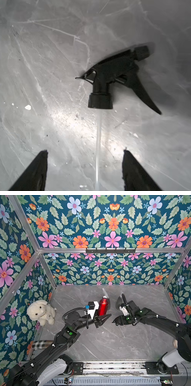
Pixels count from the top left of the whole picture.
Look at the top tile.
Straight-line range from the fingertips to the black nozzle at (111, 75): 0.094 meters.
